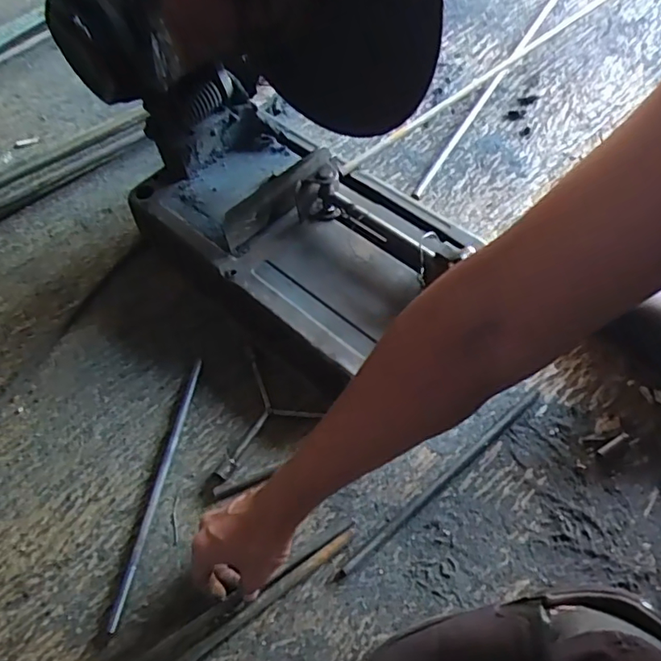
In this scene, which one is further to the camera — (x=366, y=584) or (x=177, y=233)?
(x=177, y=233)

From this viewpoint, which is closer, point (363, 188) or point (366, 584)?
point (366, 584)

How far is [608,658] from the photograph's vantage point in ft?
1.214

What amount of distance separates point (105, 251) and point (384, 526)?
0.547m

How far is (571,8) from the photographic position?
1015 mm

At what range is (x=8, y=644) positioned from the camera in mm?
503

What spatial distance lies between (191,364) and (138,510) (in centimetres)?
17.6

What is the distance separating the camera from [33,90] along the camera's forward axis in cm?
98.6

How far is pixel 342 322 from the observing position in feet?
1.977

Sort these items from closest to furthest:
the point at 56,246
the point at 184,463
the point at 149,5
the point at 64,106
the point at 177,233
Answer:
the point at 149,5 → the point at 184,463 → the point at 177,233 → the point at 56,246 → the point at 64,106

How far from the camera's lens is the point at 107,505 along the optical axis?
22.40 inches

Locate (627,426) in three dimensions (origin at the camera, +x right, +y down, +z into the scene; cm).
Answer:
(33.9, 10.9, 60.3)

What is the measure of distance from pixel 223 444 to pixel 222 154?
405mm

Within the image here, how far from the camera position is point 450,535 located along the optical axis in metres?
0.543

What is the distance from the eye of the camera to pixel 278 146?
757 millimetres

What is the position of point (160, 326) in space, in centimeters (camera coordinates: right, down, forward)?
(-22.1, -0.6, 68.4)

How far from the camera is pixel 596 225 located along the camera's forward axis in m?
0.261

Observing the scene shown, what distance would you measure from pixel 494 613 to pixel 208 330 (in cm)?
44.0

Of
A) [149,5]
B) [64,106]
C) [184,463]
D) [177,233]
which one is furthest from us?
[64,106]

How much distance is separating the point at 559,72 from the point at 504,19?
176 millimetres

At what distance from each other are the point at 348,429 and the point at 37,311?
537 millimetres

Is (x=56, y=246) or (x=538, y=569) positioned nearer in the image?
(x=538, y=569)

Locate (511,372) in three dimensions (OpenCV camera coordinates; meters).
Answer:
(0.114, 0.027, 0.332)
